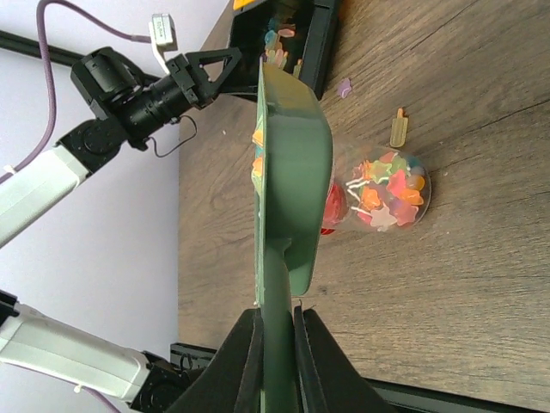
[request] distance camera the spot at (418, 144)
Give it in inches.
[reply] 11.9 in.
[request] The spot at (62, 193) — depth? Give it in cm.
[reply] 42.3 cm.
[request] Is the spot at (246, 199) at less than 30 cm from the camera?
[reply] No.
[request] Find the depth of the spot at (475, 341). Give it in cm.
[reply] 24.7 cm.
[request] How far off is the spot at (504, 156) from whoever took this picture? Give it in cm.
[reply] 24.2 cm.
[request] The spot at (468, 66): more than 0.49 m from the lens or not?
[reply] No.
